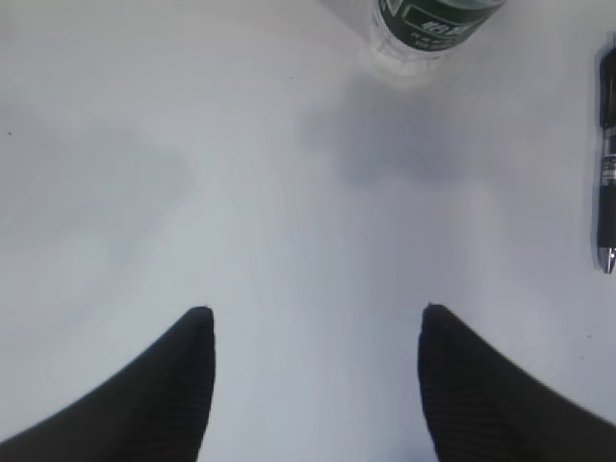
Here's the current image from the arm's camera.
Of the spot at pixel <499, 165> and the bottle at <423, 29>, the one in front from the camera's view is the bottle at <423, 29>.
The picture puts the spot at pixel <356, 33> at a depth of 272 millimetres.
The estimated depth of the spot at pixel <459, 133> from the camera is 277 millimetres.
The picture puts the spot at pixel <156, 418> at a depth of 80 millimetres.
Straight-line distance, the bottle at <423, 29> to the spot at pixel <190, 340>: 187 millimetres.
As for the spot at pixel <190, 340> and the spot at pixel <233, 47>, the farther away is the spot at pixel <233, 47>.
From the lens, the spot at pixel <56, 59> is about 262 millimetres away.
